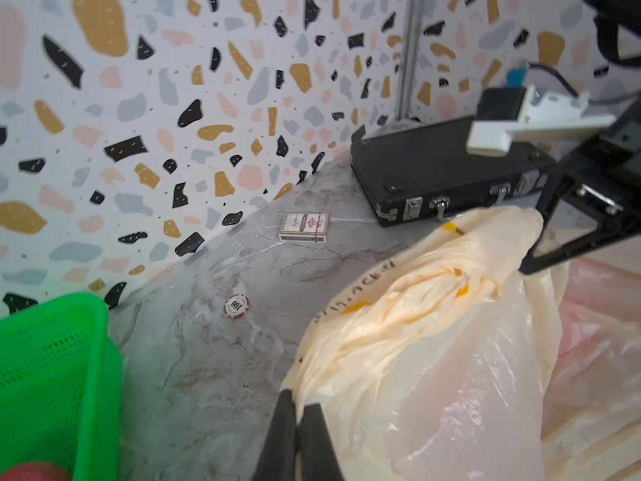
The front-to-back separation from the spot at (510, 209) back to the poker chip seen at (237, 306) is 20.8 centimeters.
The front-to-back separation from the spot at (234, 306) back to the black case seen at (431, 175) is 6.9 centimeters.
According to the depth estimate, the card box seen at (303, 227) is 49.0 centimeters from the camera.
